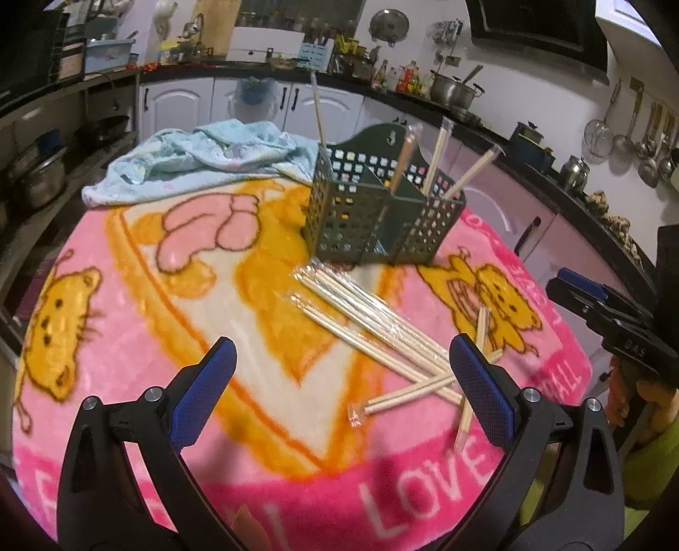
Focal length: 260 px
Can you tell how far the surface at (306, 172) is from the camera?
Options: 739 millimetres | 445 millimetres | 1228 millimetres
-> 445 millimetres
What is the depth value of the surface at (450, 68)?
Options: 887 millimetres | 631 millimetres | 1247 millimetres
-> 1247 millimetres
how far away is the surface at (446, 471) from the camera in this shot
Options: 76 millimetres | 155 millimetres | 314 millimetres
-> 155 millimetres
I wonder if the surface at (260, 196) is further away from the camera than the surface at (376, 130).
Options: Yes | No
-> Yes
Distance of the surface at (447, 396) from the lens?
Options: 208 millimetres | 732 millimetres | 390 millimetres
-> 208 millimetres
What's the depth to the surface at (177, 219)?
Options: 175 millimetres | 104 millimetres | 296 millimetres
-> 296 millimetres
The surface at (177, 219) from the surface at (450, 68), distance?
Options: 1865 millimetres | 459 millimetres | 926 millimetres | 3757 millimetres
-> 1865 millimetres
